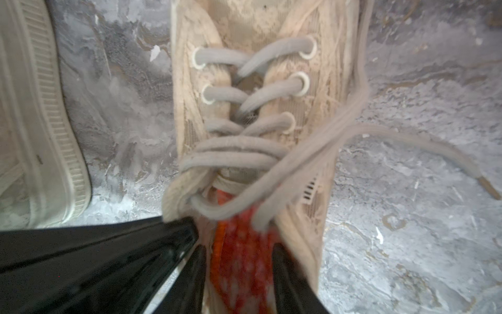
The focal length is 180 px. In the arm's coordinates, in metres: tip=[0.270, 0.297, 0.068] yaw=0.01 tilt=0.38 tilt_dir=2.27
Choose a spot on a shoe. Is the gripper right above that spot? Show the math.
Shoe: pixel (44, 177)
Spot straight below the gripper: (242, 254)
Error right in the picture ≈ -0.184 m
Error up in the picture ≈ 0.021 m
Picture right, in the arm's axes = (cos(yaw), sin(yaw)) = (cos(0.01), sin(0.01)) = (1.000, 0.010)
Picture up, in the arm's axes = (-sin(yaw), cos(yaw)) = (-0.010, 1.000)
Move = error right × picture right + error up × picture up = -0.184 × (1.000, 0.010) + 0.021 × (-0.010, 1.000) = (-0.184, 0.019) m
Target = tip + move = (0.270, 0.297) + (-0.184, 0.019) = (0.086, 0.316) m
Length of the move = √((-0.184)² + 0.019²) = 0.185 m
Lined up (within 0.02 m)? 0.185 ≥ 0.02, so no
